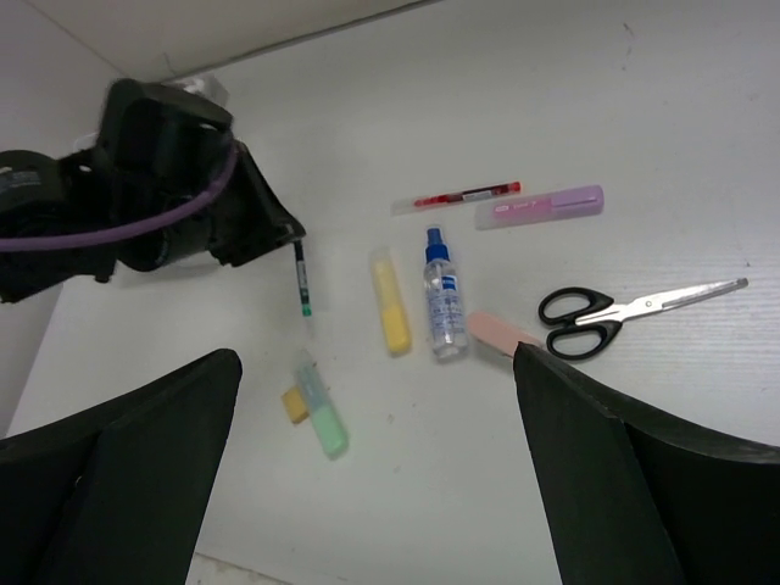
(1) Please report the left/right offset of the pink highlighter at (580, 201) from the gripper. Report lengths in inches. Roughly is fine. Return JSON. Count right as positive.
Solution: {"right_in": 7}
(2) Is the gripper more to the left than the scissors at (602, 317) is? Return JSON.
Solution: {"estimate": true}
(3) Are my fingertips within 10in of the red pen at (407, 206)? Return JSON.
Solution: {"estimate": false}
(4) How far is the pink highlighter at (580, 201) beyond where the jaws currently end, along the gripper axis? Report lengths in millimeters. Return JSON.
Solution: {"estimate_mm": 263}
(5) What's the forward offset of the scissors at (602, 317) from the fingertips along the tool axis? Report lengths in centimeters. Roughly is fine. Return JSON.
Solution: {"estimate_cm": 16}
